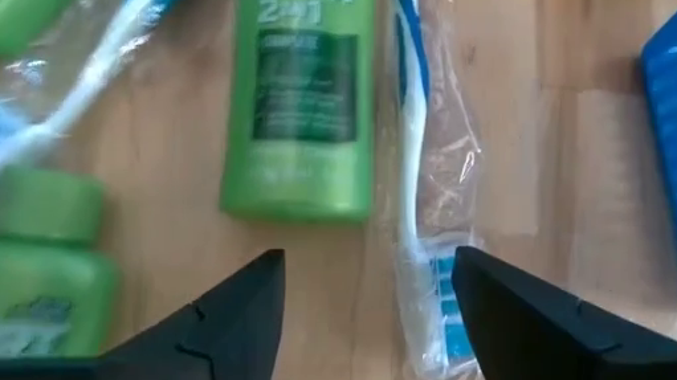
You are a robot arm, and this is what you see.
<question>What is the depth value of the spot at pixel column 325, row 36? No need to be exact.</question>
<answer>Looks like 10 cm.</answer>
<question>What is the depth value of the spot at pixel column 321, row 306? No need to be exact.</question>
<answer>Looks like 11 cm.</answer>
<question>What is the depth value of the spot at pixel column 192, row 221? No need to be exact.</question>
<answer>Looks like 11 cm.</answer>
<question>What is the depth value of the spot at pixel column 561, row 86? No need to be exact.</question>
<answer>Looks like 13 cm.</answer>
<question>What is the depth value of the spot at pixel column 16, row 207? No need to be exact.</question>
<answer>Looks like 10 cm.</answer>
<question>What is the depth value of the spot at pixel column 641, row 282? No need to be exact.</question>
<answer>Looks like 12 cm.</answer>
